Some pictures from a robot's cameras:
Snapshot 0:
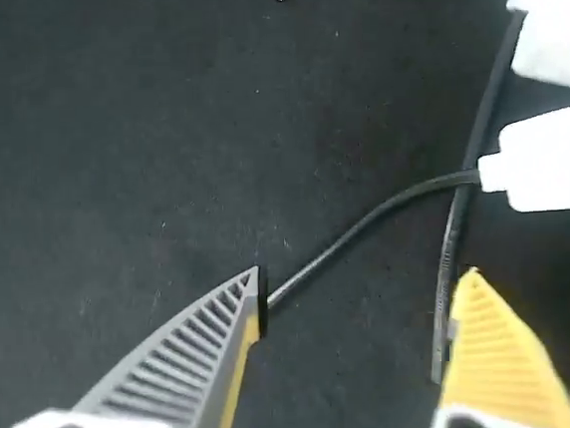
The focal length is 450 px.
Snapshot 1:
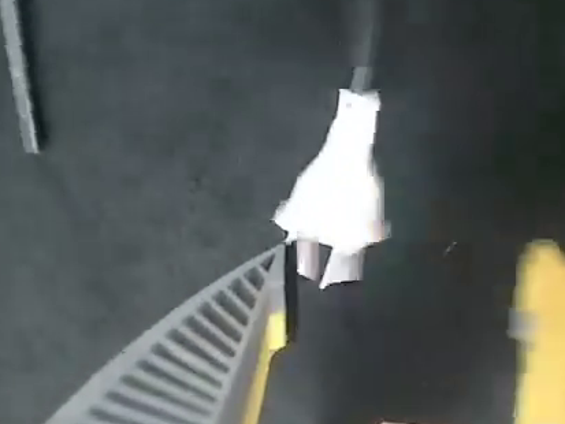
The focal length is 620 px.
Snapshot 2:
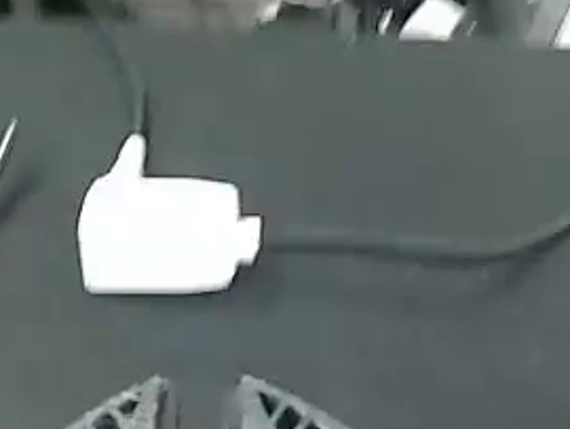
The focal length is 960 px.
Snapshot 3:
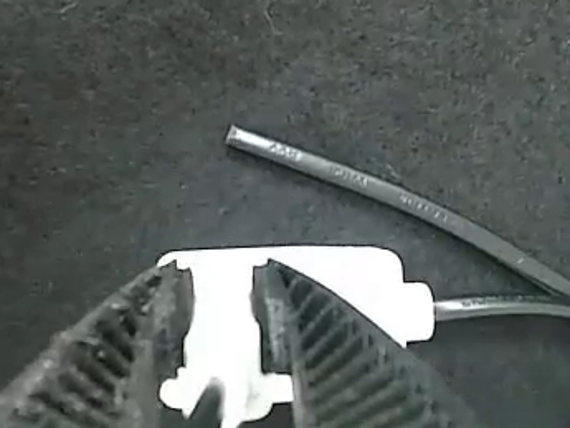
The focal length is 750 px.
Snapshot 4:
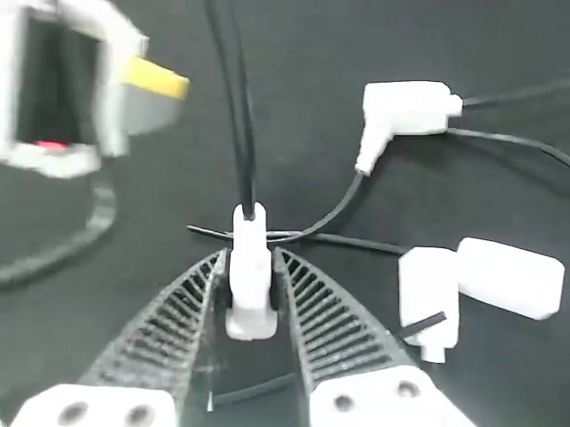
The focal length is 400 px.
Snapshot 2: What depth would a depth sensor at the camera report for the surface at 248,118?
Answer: 375 millimetres
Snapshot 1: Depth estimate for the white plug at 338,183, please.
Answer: 165 millimetres
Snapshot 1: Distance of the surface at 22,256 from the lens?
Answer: 189 millimetres
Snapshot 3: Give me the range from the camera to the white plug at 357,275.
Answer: 155 millimetres
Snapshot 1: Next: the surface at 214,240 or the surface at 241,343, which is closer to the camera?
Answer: The surface at 241,343
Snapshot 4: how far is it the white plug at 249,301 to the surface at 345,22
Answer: 274 millimetres
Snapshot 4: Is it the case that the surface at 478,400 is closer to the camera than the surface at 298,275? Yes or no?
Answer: No
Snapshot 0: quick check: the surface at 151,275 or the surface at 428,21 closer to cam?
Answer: The surface at 428,21
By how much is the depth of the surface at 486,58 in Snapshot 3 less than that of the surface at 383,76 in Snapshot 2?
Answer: 224 millimetres
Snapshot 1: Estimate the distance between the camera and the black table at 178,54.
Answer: 155 millimetres
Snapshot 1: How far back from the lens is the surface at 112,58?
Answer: 157 millimetres
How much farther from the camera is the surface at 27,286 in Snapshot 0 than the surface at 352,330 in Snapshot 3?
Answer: 129 millimetres
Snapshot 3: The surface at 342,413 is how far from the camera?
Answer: 97 millimetres
